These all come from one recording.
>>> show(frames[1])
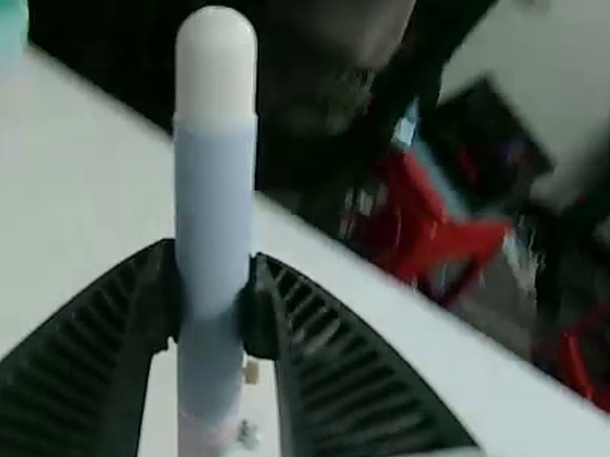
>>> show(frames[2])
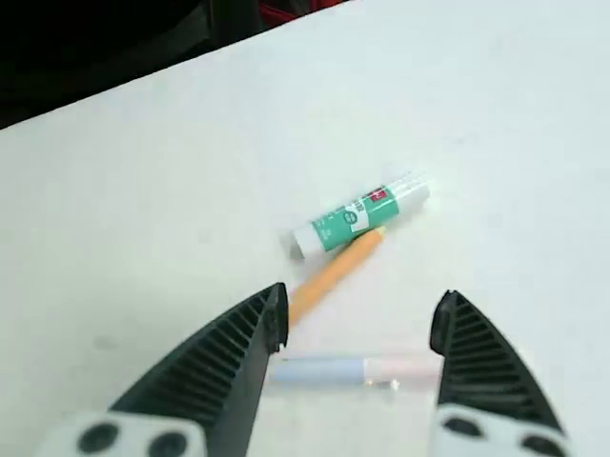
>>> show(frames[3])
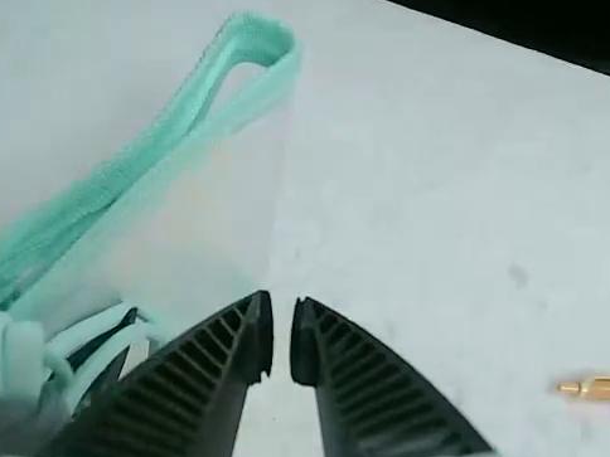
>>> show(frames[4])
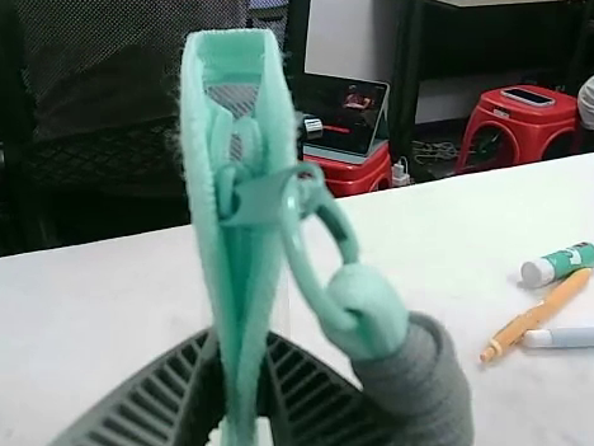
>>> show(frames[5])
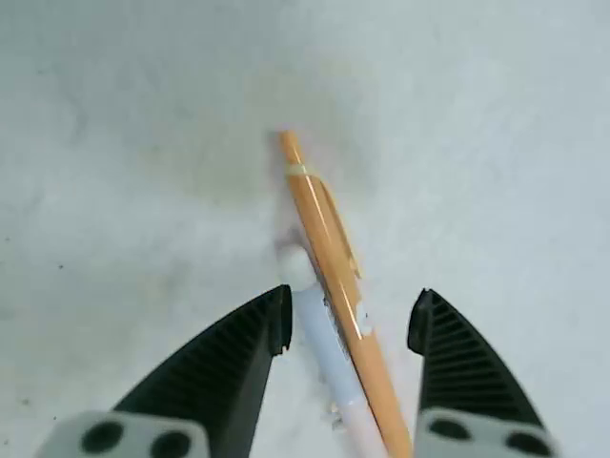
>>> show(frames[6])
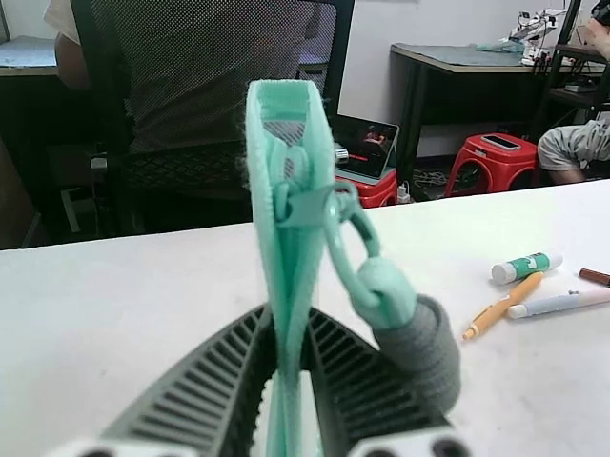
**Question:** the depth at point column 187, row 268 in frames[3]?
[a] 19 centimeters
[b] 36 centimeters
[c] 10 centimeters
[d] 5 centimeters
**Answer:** b

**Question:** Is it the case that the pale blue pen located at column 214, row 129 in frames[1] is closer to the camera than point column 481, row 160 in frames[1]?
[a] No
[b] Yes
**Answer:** b

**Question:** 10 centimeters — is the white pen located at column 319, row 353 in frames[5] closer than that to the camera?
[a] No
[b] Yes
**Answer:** a

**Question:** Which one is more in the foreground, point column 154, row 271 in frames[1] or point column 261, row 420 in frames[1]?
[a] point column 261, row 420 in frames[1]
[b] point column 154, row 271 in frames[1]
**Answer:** b

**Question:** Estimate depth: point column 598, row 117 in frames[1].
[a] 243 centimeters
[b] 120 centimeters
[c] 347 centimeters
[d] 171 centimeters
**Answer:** a

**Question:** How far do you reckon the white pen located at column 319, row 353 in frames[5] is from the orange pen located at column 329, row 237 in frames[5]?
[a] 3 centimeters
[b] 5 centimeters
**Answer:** b

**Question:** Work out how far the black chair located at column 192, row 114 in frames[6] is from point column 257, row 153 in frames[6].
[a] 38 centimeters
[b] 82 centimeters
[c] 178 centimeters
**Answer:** b

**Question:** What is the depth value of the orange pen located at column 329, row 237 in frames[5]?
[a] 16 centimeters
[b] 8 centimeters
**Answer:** a

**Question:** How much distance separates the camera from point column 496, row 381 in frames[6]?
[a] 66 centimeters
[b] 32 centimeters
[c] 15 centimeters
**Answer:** b

